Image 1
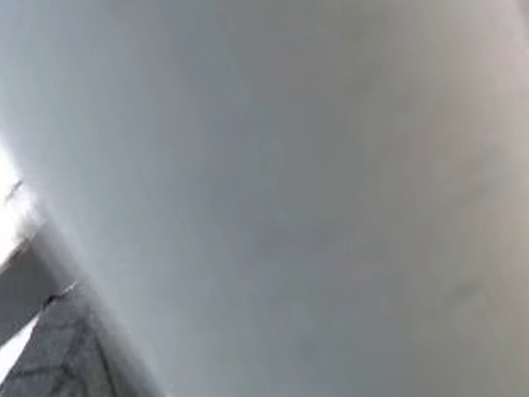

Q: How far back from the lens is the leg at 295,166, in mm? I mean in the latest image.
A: 45 mm
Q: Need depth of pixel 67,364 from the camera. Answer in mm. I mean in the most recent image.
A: 69 mm
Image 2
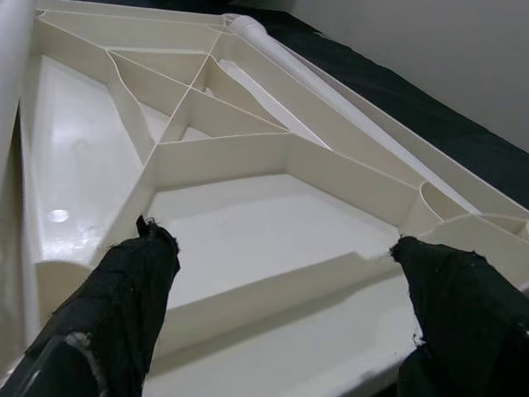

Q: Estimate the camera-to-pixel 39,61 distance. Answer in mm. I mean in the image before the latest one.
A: 45 mm
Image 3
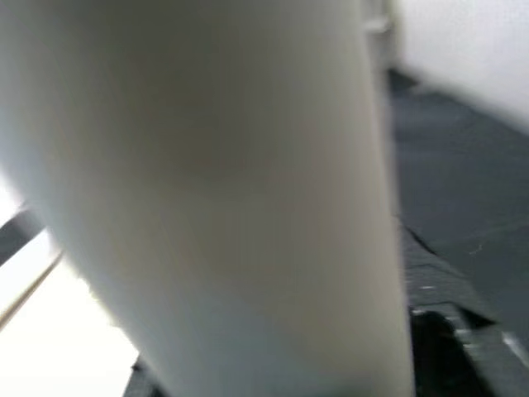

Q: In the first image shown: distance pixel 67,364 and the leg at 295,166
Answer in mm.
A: 38 mm
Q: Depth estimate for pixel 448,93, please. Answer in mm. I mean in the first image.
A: 47 mm
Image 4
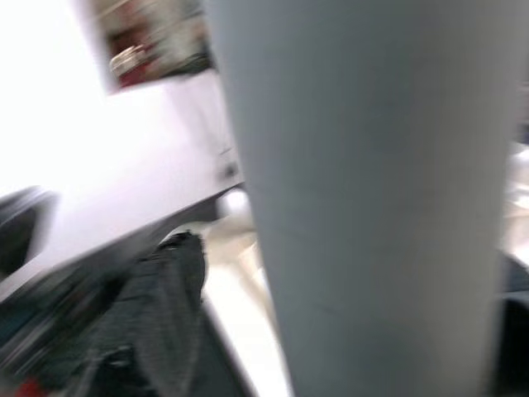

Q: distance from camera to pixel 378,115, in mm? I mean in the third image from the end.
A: 332 mm
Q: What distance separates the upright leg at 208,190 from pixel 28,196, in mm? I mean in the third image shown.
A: 30 mm
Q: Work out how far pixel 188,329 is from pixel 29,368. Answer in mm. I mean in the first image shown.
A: 27 mm
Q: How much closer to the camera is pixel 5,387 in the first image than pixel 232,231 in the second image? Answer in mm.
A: 130 mm
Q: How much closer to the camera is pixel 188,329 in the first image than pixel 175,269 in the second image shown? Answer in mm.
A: 55 mm
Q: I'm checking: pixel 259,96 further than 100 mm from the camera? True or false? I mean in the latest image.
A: false
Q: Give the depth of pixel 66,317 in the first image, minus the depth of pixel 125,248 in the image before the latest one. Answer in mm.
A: 25 mm
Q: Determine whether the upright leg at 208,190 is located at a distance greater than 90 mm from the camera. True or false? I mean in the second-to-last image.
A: false
